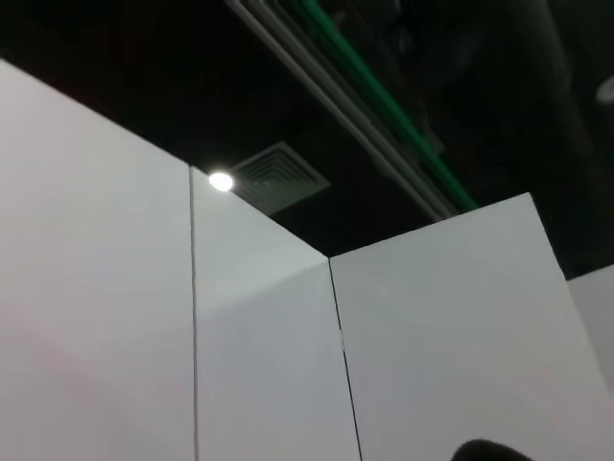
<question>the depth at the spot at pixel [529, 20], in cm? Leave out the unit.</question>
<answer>274</answer>
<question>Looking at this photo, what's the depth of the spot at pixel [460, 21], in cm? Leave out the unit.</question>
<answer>273</answer>
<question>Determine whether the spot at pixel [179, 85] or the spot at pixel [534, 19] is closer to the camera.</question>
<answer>spot at pixel [179, 85]</answer>
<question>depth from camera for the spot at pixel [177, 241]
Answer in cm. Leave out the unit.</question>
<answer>73</answer>
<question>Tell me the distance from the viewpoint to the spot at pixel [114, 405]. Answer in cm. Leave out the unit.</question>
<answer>56</answer>
